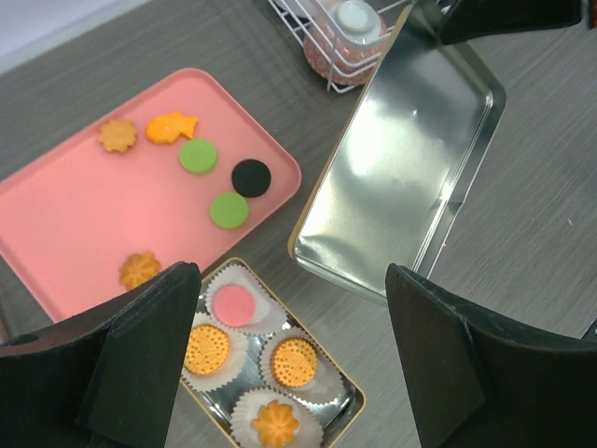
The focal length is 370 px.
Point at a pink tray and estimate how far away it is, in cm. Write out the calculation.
Position in the image: (86, 207)
Opposite edges: (21, 278), (258, 125)
Span in the image = √((258 - 21)² + (278 - 125)²) = 282 px
Physical span ≈ 30.7 cm
Depth = focal length × physical span / span in the image = 370 × 30.7 / 282 = 40.3 cm
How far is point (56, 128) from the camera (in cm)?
43.2
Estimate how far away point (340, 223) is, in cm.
25.2
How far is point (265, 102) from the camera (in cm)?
47.8
